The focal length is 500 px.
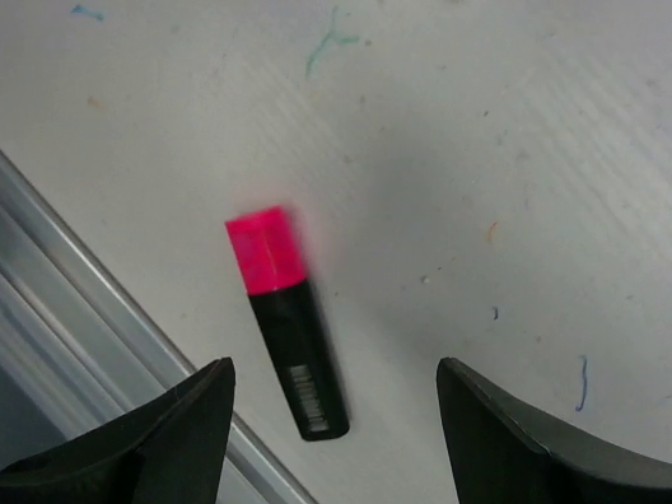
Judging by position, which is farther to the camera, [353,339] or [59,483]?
[353,339]

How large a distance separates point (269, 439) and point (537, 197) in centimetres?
16.5

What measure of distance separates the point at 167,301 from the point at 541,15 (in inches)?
7.70

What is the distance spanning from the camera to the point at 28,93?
0.769 feet

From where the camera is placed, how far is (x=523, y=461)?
83 mm

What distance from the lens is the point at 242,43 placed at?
203 mm

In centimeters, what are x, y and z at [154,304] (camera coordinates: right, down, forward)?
(-8.8, 2.6, 24.1)

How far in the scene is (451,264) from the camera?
0.20 metres

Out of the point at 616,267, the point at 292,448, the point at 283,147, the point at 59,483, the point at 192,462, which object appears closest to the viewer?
the point at 59,483

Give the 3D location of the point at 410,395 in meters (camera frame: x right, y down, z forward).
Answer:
(0.033, 0.063, 0.217)

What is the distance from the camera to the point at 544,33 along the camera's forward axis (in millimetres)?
175

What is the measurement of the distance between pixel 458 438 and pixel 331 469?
0.13m

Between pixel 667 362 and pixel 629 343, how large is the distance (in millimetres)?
16

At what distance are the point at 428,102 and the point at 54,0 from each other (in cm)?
17.0

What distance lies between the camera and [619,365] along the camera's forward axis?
192mm

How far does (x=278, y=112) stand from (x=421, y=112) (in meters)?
0.06

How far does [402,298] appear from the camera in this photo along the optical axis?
20.8cm

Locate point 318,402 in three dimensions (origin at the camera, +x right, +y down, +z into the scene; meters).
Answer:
(-0.007, 0.066, 0.215)

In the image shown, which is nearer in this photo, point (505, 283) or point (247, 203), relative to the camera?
point (505, 283)

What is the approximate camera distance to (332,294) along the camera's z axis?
0.22m

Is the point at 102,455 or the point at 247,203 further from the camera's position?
the point at 247,203

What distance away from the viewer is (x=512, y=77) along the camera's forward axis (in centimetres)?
18.0

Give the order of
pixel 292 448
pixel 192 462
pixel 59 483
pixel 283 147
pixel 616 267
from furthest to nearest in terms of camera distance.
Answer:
pixel 292 448 → pixel 283 147 → pixel 616 267 → pixel 192 462 → pixel 59 483
